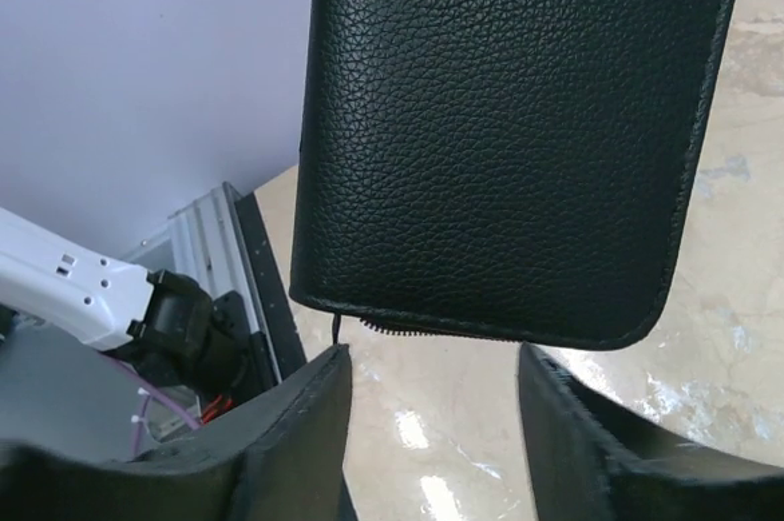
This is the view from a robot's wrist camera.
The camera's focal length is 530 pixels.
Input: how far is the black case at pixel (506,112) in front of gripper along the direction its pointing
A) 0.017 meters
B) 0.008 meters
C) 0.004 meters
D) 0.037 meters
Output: D
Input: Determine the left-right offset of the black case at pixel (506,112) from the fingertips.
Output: right 0.018 meters
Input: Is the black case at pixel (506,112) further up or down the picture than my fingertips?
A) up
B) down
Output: A
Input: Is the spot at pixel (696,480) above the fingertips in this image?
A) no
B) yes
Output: A
